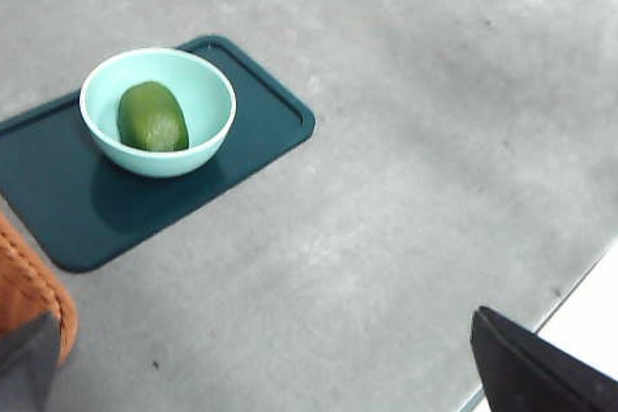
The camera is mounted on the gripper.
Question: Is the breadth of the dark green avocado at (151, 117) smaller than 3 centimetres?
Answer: no

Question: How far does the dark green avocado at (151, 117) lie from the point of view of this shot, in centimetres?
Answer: about 46.6 centimetres

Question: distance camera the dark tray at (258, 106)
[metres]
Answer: about 0.561 metres

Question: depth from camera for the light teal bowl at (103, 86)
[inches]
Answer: about 19.3 inches

